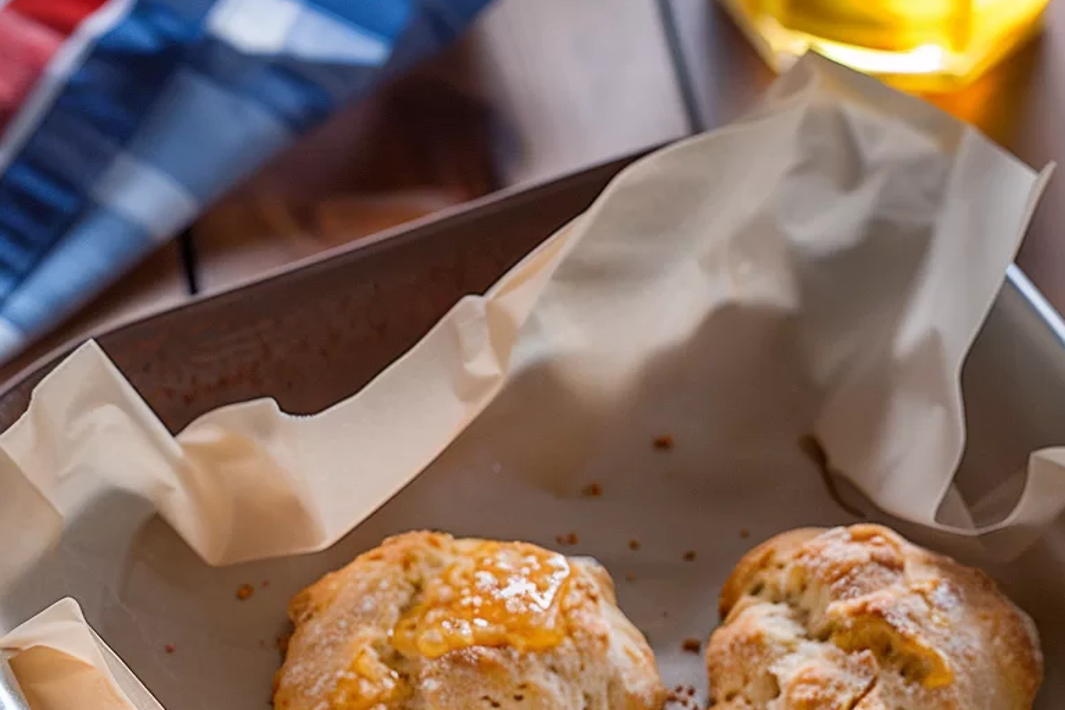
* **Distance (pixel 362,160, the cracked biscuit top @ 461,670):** 15.7 cm.
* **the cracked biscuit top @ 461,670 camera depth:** 56.5 cm.
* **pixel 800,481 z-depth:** 61.6 cm.
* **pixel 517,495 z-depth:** 60.6 cm.
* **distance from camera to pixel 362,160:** 66.8 cm.
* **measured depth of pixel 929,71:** 66.2 cm.
